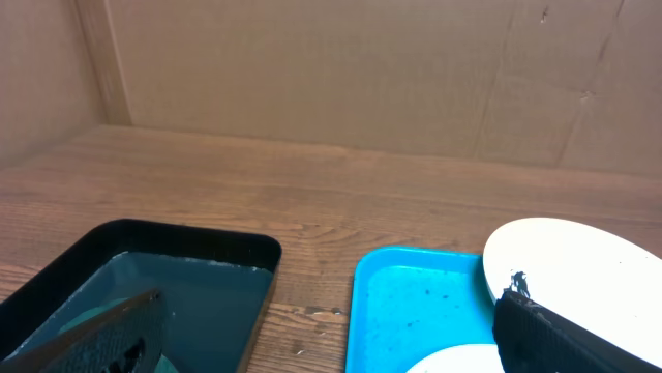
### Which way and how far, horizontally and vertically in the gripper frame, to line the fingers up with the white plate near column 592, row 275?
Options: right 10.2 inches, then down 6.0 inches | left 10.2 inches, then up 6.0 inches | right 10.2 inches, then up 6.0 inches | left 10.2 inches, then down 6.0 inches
right 10.2 inches, then down 6.0 inches

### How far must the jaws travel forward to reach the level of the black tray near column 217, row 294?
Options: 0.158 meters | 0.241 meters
0.158 meters

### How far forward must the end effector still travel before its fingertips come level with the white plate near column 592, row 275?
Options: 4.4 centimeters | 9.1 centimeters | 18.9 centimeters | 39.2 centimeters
18.9 centimeters

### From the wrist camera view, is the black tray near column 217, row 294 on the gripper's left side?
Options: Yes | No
Yes

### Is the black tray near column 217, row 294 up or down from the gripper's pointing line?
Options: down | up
down

